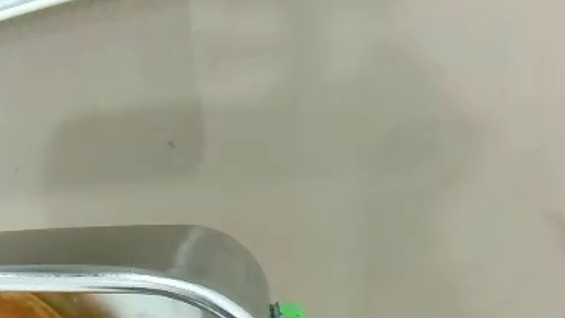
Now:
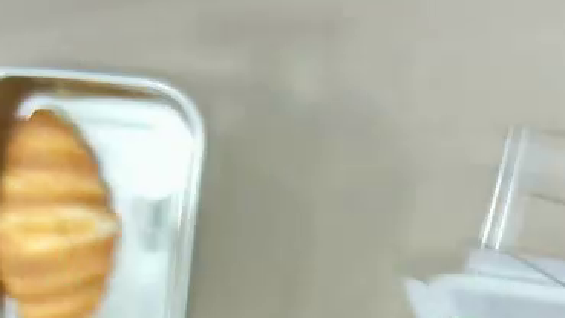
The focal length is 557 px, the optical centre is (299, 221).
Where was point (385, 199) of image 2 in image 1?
[542, 171]
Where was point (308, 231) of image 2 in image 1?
[463, 220]
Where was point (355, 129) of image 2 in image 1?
[501, 94]
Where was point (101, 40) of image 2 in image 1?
[183, 34]
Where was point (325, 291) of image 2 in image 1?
[488, 284]
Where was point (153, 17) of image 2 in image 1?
out of view
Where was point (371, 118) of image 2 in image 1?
[516, 80]
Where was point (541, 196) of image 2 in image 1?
out of view
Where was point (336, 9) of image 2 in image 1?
out of view
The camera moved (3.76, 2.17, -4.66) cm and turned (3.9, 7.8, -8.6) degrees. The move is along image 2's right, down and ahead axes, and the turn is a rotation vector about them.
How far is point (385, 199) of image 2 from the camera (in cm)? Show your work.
In image 1: (542, 171)
Lens distortion: too large to triangulate
Depth ≈ 32.6 cm
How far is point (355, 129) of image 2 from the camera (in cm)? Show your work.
In image 1: (501, 94)
Lens distortion: too large to triangulate
Depth ≈ 31.8 cm
